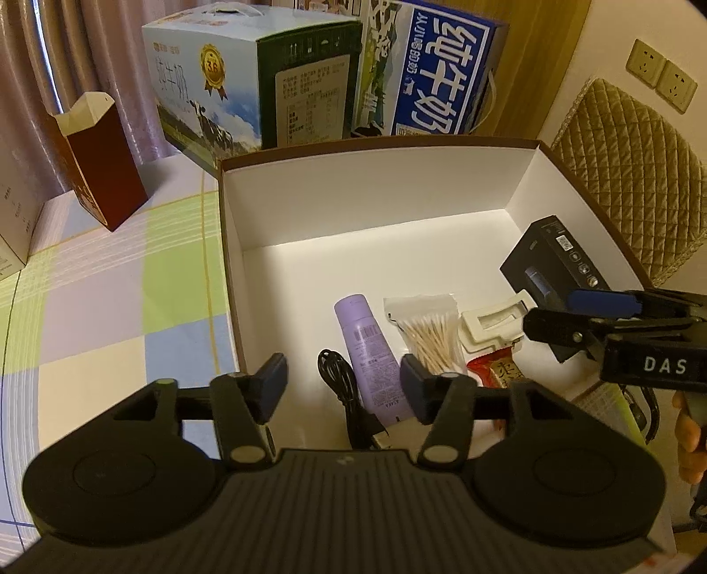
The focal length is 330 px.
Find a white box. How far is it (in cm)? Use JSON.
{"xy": [376, 194], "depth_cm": 31.7}
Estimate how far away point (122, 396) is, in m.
0.234
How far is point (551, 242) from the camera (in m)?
0.269
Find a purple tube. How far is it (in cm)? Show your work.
Location: (371, 353)
Opposite edges: (353, 295), (393, 424)
Apparent span = √((393 − 353)² + (424 − 295)²) = 135 px
True span ≈ 11.3 cm
Distance from the camera = focal length × true span / apparent span = 330 × 11.3 / 135 = 27.6 cm
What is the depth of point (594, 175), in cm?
55.9
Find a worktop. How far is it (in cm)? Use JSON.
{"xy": [111, 309], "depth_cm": 27.7}
